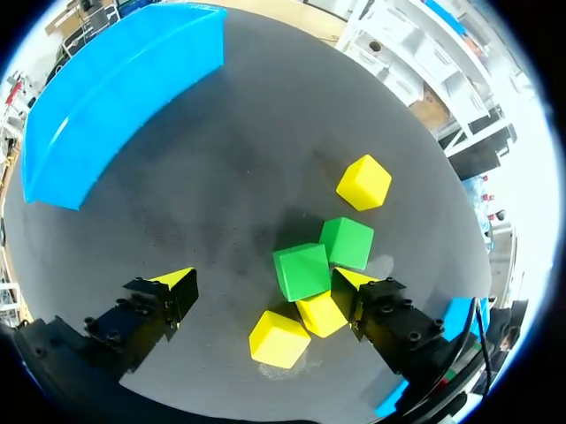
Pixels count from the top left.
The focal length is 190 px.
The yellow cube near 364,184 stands 0.029 metres high.
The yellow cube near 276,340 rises 0.030 metres from the work surface.
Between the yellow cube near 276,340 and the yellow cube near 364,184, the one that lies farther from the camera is the yellow cube near 364,184.
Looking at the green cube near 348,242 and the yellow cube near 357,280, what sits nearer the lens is the yellow cube.
